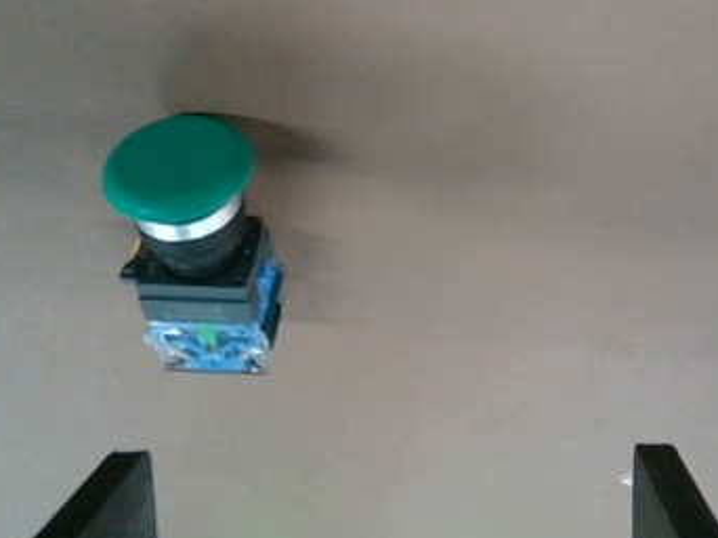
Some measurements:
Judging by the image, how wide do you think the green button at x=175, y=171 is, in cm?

3.8 cm

